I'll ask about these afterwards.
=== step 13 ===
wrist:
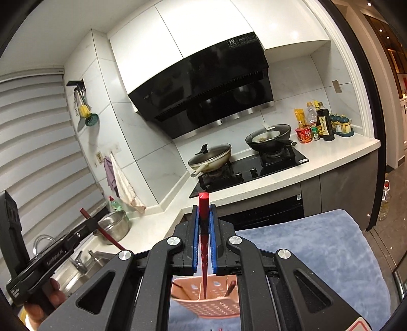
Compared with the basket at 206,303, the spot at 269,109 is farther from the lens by 0.882 m.
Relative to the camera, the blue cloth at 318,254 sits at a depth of 0.307 m.
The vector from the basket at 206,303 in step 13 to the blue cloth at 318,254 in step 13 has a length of 0.323 m.
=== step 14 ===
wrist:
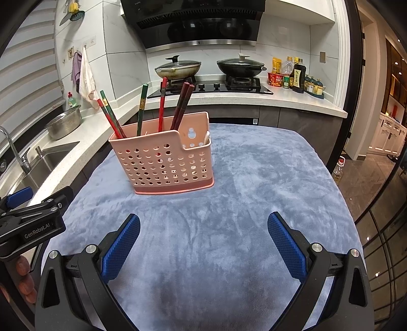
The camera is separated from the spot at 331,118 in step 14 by 0.716 m.
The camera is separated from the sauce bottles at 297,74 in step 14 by 0.824 m.
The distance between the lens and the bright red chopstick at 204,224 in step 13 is 0.108 m.
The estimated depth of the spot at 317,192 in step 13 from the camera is 0.695 m.
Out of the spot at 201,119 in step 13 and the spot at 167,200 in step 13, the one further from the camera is the spot at 201,119 in step 13.
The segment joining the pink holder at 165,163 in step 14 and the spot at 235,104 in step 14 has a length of 0.631 m.
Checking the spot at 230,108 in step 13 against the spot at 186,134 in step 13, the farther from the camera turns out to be the spot at 186,134 in step 13.
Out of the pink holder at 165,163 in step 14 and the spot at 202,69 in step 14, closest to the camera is the pink holder at 165,163 in step 14.
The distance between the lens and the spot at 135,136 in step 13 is 0.919 m.
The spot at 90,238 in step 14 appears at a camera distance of 0.239 m.
